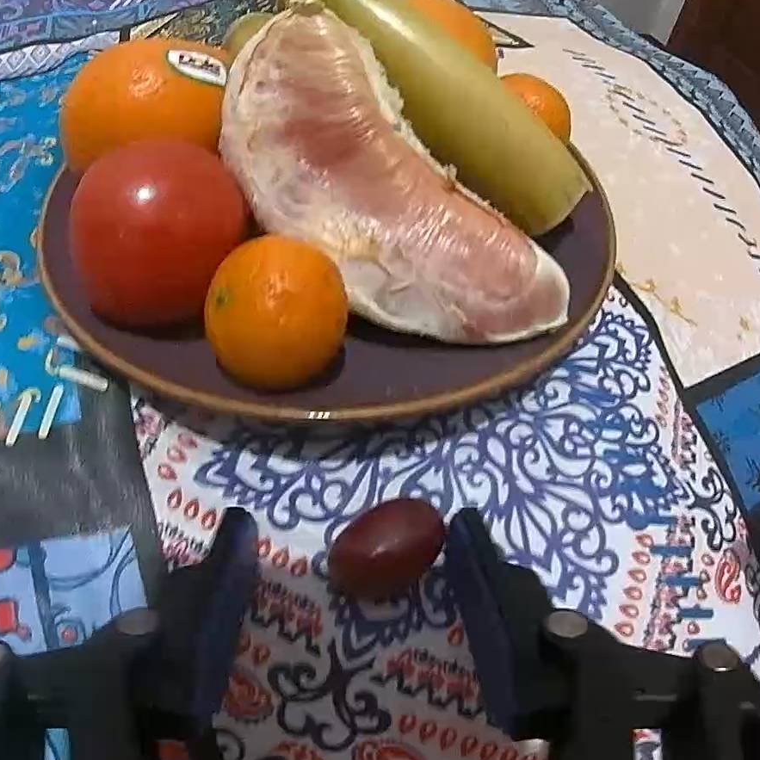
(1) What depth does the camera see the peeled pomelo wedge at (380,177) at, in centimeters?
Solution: Roughly 12.2 cm from the viewpoint.
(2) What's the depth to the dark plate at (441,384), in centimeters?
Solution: 12.2 cm from the camera.
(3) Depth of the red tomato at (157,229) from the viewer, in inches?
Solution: Approximately 4.3 in.
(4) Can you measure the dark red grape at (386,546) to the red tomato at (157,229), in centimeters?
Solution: I'd say 8.7 cm.
